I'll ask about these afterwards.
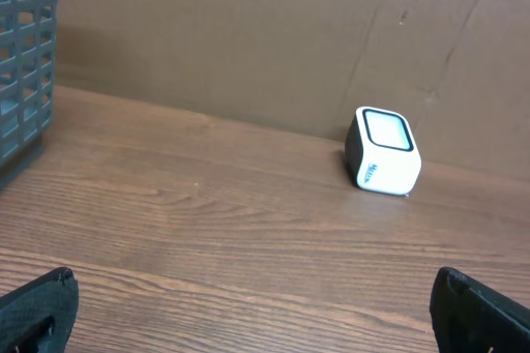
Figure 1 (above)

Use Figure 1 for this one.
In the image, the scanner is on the right.
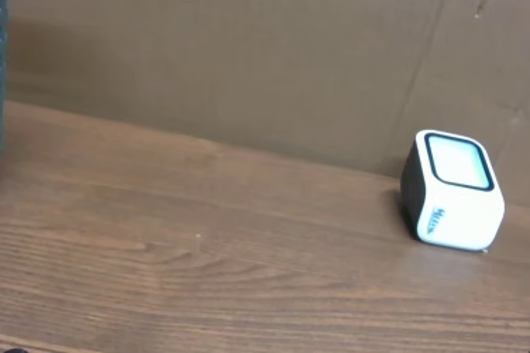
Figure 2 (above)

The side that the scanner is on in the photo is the right.
